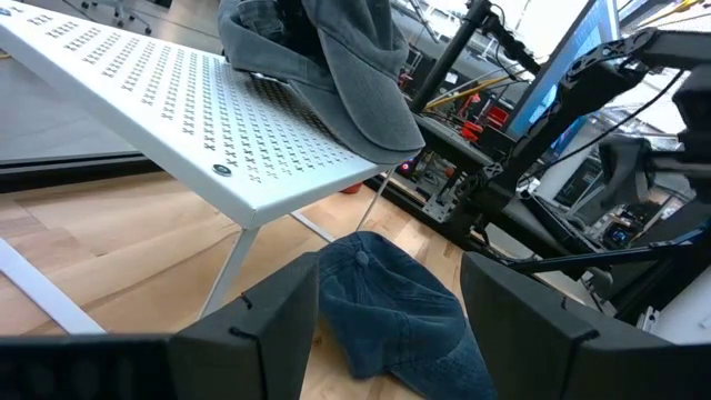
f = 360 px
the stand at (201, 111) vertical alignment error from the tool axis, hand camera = Up 3.2 cm.
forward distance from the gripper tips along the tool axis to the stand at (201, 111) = 13.8 cm.
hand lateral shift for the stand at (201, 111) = Left 11.1 cm.
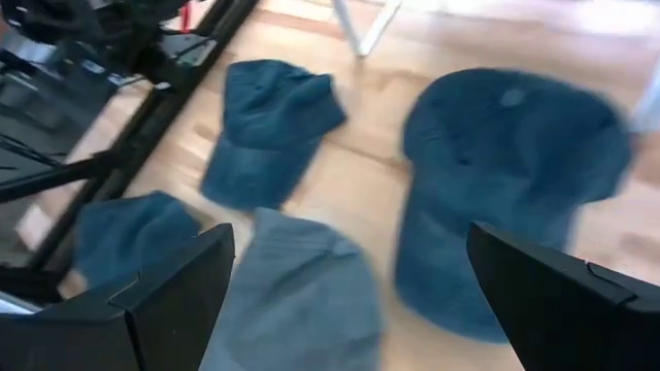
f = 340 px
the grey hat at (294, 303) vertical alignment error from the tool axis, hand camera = Down 15.2 cm.
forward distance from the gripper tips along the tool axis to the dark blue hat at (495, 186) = 18.2 cm.
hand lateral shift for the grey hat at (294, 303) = Left 4.0 cm.
